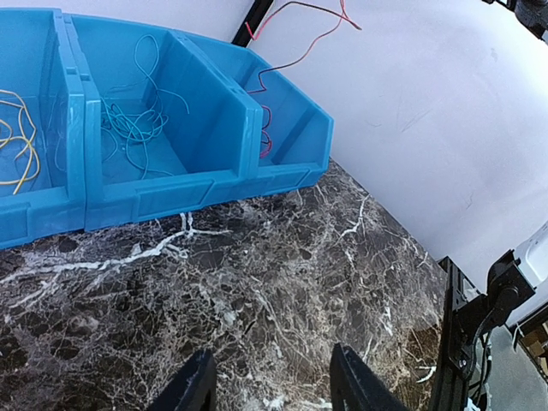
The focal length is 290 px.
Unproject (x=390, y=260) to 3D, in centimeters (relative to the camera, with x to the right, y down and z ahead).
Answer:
(19.3, 8.4, 42.6)

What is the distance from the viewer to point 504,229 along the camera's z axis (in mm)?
487

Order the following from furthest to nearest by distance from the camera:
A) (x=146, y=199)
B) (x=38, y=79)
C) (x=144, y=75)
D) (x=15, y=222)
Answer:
(x=144, y=75) > (x=38, y=79) > (x=146, y=199) > (x=15, y=222)

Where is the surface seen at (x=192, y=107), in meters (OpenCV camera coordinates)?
(-0.082, -0.109, 0.302)

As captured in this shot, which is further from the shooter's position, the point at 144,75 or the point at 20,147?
the point at 144,75

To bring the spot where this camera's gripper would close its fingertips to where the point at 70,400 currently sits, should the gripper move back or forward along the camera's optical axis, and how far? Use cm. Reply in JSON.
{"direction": "forward", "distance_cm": 3.2}

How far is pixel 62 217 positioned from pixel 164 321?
0.346 ft

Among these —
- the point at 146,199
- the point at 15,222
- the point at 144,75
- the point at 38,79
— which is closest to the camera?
the point at 15,222

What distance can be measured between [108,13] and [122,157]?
1.056 feet

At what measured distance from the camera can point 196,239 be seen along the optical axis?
0.270 m

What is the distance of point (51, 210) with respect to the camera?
0.151m

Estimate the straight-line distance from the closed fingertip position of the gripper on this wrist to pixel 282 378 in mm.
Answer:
148

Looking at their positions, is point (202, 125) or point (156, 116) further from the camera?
point (156, 116)

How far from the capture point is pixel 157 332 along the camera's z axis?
0.624ft

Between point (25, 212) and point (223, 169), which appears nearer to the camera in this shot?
point (25, 212)

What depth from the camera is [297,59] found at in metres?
0.632

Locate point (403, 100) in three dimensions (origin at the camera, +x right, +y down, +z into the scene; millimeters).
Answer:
(283, -220, 537)

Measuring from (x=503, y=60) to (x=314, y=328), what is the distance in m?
0.591

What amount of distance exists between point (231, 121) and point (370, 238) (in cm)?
29.1

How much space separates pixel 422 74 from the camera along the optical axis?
1.627 feet

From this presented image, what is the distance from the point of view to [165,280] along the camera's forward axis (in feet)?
0.734

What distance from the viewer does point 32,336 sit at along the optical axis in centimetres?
13.6

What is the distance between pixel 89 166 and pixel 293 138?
294 mm

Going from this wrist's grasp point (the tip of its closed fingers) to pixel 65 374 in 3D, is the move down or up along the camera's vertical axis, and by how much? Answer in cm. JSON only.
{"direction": "down", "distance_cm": 5.2}

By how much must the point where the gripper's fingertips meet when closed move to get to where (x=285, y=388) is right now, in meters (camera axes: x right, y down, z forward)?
(0.013, 0.093, 0.114)

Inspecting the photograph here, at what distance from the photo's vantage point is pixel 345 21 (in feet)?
1.779

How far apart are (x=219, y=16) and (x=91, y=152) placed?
0.581 meters
